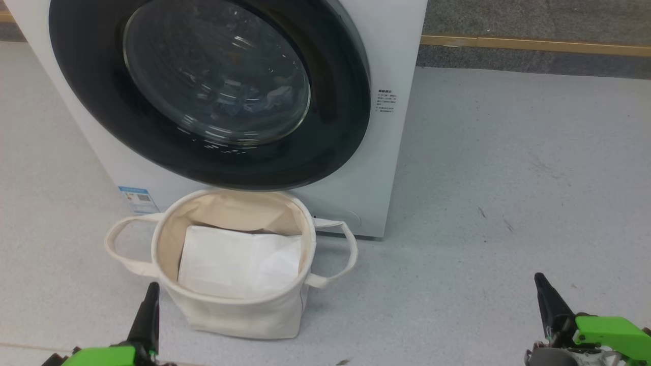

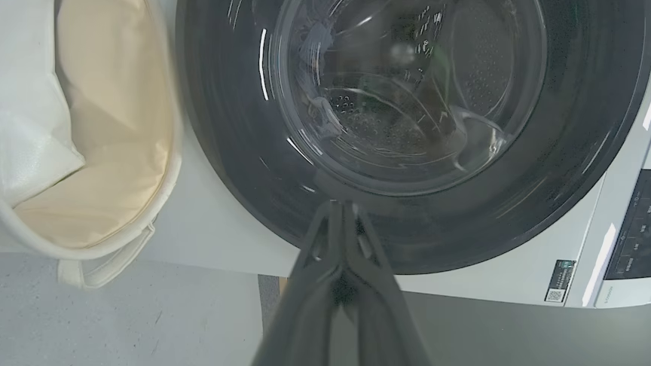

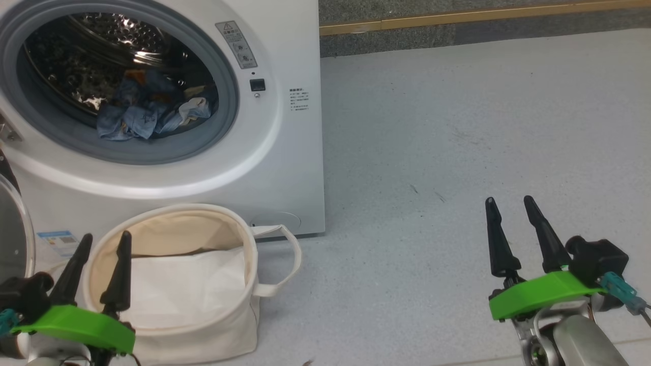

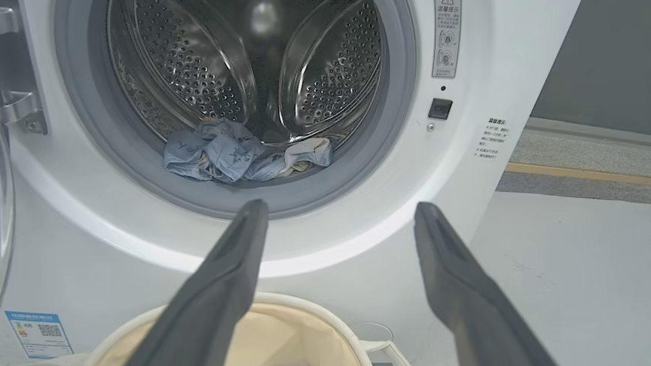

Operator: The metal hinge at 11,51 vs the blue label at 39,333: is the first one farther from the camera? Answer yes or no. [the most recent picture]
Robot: No.
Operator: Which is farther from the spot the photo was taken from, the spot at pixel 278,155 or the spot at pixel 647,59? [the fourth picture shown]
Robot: spot at pixel 647,59
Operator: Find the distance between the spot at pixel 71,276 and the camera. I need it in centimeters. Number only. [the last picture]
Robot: 47.0
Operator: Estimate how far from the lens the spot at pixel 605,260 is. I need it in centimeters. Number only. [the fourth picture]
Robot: 103.4
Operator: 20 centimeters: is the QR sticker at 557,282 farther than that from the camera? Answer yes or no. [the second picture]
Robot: Yes.
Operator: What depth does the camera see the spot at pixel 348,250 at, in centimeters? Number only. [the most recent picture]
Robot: 49.0
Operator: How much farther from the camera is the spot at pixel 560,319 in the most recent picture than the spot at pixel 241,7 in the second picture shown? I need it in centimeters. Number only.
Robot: 40.6
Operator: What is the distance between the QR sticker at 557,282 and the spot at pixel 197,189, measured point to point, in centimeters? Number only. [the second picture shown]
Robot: 51.8
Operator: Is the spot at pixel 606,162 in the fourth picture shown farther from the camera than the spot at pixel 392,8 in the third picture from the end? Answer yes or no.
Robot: Yes.
